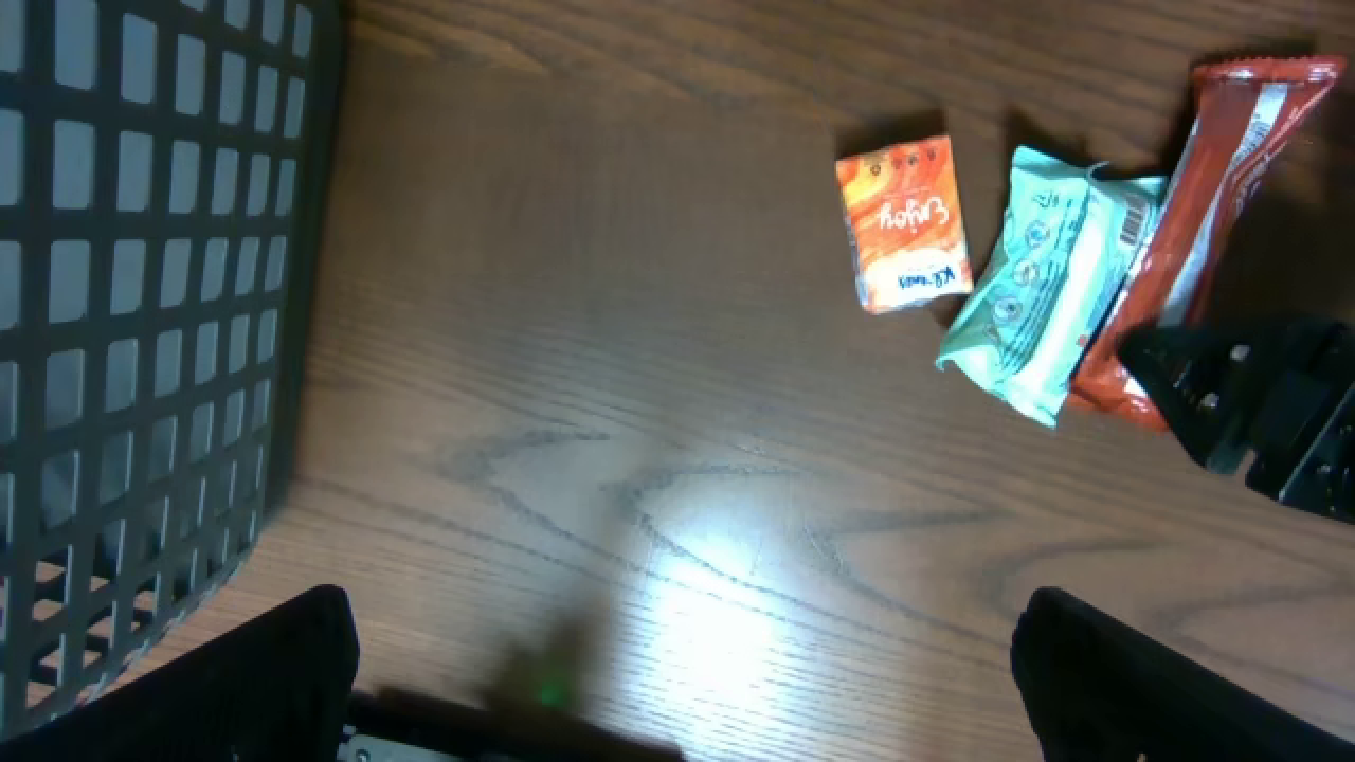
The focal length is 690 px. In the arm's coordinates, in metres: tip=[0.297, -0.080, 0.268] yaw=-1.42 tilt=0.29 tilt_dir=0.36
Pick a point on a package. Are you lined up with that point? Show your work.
Package: at (900, 191)
Going straight down, the gripper lands at: (714, 356)
Offset right in the picture ≈ 0.084 m
Offset up in the picture ≈ 0.082 m
Picture right, in the arm's axes = (cos(yaw), sin(yaw)) = (cos(-1.42), sin(-1.42)) = (0.150, -0.989)
Picture up, in the arm's axes = (-sin(yaw), cos(yaw)) = (0.989, 0.150)
Move = offset right * picture right + offset up * picture up = 0.084 * (0.150, -0.989) + 0.082 * (0.989, 0.150) = (0.094, -0.071) m
Goal = tip + move = (0.297, -0.080) + (0.094, -0.071) = (0.391, -0.151) m
Length of the move = sqrt(0.094^2 + (-0.071)^2) = 0.118 m
Lined up (within 0.02 m)? 0.118 >= 0.02, so no
